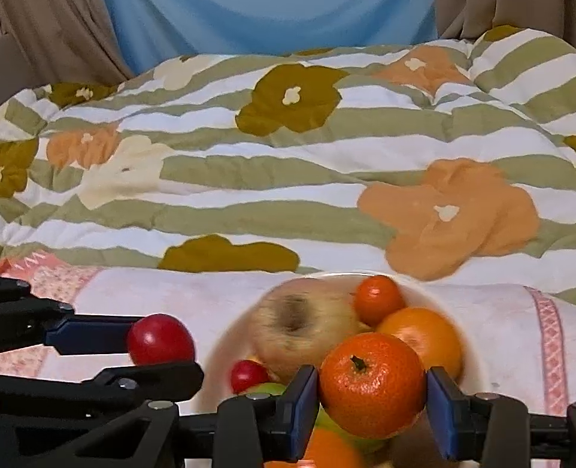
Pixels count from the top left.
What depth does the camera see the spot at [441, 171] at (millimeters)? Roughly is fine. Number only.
716

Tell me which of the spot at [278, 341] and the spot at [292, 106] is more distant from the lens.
spot at [292, 106]

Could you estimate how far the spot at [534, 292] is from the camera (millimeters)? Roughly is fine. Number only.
344

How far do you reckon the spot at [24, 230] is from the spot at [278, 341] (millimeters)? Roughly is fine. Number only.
954

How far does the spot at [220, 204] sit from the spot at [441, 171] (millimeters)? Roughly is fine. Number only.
394

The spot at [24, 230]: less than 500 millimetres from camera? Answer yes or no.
No

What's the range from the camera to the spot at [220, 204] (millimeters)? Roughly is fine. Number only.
812

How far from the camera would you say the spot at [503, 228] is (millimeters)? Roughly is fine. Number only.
597

